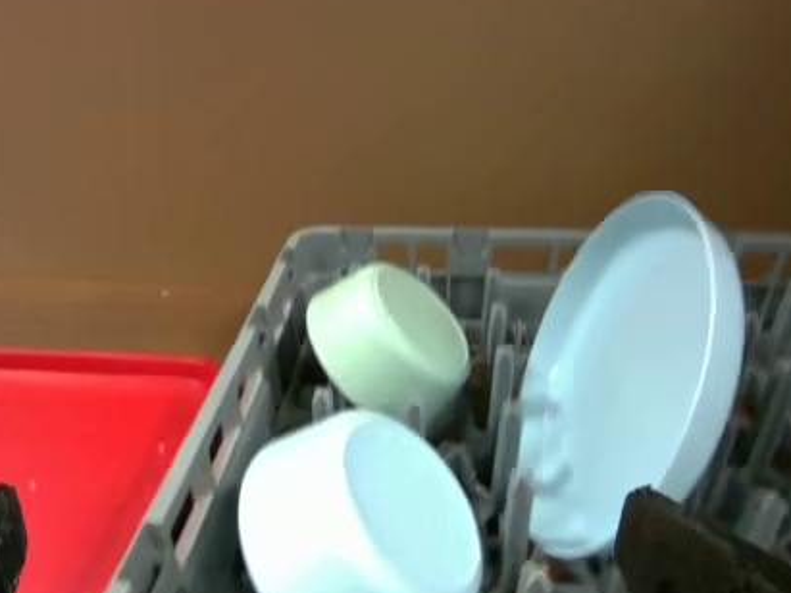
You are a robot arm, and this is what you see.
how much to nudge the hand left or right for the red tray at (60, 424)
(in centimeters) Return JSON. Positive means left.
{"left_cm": 20.3}
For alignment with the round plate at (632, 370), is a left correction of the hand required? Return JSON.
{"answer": false}
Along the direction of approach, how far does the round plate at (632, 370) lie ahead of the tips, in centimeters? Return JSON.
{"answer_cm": 21.8}
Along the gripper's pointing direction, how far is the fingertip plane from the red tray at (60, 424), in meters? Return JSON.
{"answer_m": 0.320}
